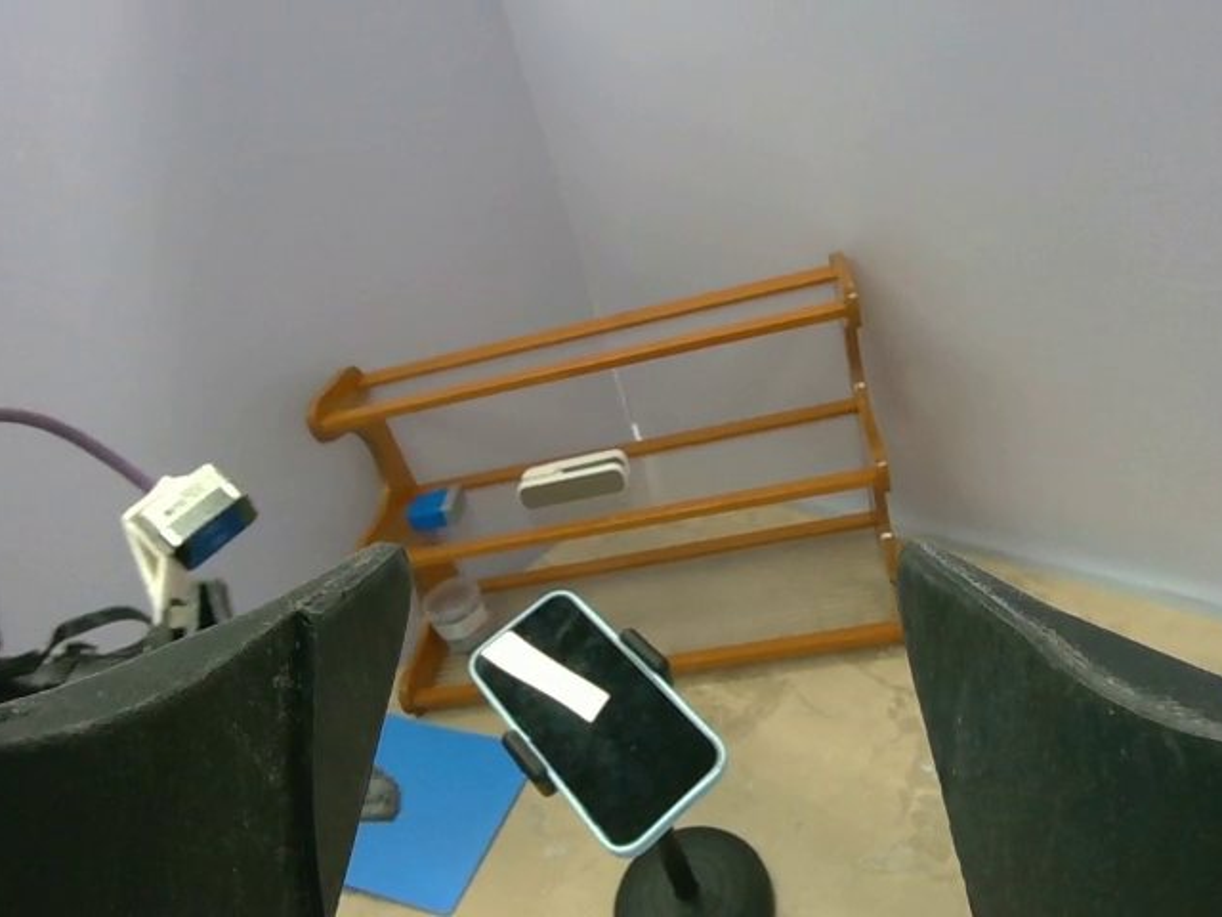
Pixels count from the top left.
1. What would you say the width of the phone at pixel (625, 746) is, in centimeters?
7.3 cm.
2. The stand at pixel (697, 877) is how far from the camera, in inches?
22.8 in.
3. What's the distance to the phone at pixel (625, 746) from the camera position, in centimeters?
42.2 cm.
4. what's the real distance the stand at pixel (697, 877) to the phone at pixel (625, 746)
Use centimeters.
21.7 cm.
